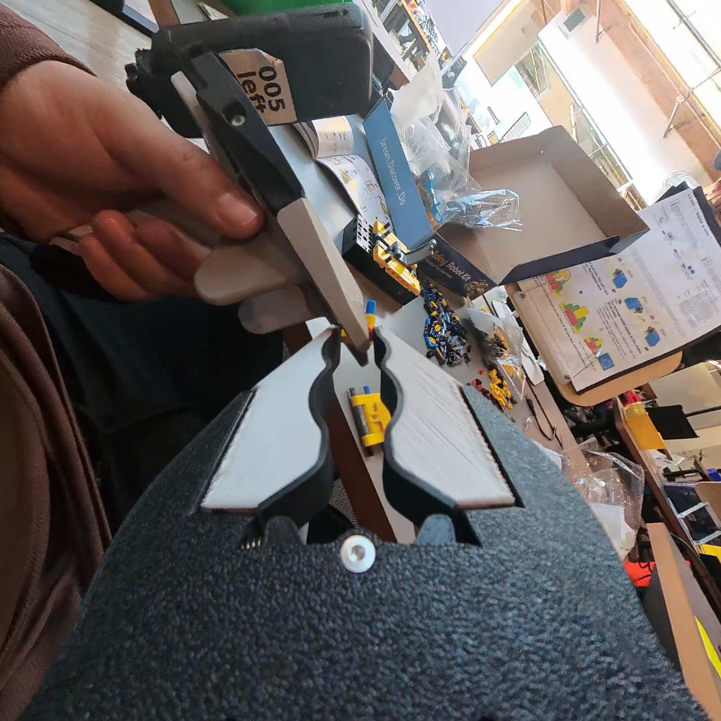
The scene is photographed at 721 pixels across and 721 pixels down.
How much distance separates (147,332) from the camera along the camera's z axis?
10.25 inches

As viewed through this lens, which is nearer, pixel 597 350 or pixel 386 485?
pixel 386 485

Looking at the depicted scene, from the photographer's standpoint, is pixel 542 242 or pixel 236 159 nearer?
pixel 236 159

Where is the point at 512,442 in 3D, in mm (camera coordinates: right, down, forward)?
(39, 21, 78)

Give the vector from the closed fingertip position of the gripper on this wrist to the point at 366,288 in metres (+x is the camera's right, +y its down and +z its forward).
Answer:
(0.007, -0.066, 0.185)

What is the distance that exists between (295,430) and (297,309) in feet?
0.348

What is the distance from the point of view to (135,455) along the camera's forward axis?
20.7 cm

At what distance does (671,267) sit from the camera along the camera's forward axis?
0.623 meters

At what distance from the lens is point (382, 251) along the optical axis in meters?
0.333

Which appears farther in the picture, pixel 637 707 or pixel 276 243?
pixel 276 243

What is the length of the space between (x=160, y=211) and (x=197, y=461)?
0.129 metres

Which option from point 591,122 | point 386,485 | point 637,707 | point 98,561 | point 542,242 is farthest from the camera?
point 591,122

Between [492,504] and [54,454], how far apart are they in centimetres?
21.4

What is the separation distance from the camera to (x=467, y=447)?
77 millimetres

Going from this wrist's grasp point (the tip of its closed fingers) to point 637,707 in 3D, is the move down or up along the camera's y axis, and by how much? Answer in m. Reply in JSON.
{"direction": "down", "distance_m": 0.057}

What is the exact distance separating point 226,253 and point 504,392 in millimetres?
503

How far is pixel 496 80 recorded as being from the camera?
455.8 cm

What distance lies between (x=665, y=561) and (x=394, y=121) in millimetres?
959

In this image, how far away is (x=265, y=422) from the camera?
83mm

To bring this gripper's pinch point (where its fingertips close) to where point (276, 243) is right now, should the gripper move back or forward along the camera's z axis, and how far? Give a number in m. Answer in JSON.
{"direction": "back", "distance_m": 0.025}

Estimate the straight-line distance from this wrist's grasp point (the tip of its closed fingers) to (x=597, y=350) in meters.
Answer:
0.677

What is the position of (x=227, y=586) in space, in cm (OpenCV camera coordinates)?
(-2.1, 3.5, 4.7)

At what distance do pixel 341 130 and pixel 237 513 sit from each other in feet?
1.636

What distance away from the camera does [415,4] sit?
2.692 metres

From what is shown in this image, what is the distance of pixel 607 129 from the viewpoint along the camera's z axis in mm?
4991

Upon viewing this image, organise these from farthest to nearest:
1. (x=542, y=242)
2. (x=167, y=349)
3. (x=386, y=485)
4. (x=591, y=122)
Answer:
(x=591, y=122) > (x=542, y=242) > (x=167, y=349) > (x=386, y=485)

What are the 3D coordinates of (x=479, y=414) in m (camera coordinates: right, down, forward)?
(0.034, 0.015, 0.087)
